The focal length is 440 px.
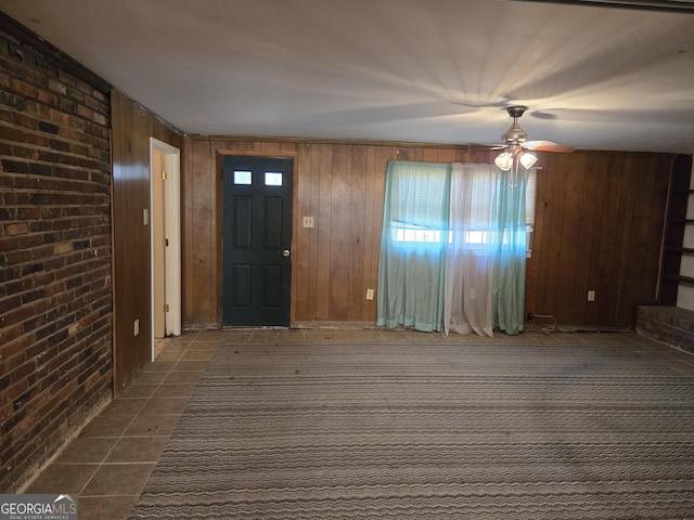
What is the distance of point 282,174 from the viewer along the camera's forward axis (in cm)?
472

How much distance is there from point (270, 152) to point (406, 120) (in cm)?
167

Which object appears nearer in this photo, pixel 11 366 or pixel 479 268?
pixel 11 366

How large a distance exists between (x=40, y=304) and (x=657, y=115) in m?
4.06

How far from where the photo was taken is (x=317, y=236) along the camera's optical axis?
4.84 m

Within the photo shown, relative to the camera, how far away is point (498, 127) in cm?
377

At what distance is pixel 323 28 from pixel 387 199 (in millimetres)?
3047

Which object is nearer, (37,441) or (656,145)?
(37,441)

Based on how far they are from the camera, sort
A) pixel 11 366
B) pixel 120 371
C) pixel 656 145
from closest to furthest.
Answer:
pixel 11 366 → pixel 120 371 → pixel 656 145

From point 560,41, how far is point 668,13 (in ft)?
1.30

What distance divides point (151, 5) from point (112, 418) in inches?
94.7

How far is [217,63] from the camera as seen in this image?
226 centimetres

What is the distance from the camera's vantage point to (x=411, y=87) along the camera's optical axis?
2609 millimetres

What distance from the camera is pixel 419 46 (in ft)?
6.45

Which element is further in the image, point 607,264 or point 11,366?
point 607,264

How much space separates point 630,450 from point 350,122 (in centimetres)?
307

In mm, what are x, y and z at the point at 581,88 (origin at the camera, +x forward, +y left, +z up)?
(2523, -1362, 997)

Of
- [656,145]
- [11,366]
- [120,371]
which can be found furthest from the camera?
[656,145]

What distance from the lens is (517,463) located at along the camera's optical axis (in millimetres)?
2400

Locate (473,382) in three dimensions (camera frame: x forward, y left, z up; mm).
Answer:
(3521, -1023, -996)

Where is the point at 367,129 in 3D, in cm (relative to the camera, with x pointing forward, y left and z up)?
(405, -19, 122)

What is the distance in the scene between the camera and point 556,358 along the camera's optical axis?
4.22 metres

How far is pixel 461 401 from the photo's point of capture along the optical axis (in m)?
3.17
